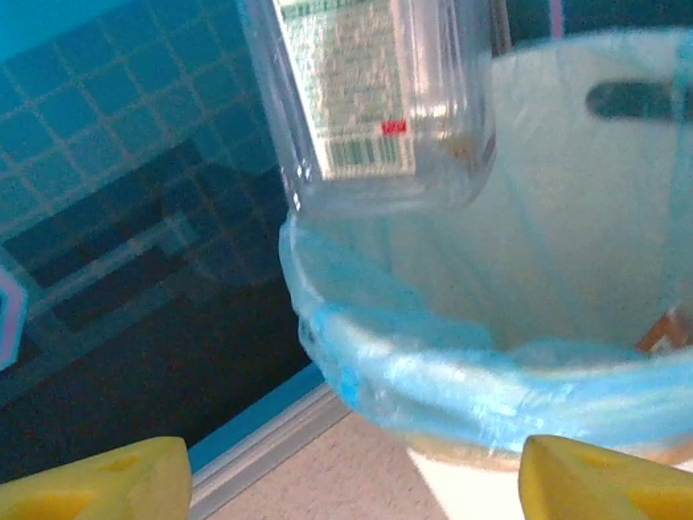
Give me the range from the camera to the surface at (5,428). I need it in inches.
18.5
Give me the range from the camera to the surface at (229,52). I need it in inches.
17.0
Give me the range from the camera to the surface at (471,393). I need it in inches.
6.5
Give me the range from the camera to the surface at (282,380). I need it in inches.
24.1
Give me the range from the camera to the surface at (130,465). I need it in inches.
3.0
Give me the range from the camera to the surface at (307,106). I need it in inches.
5.3
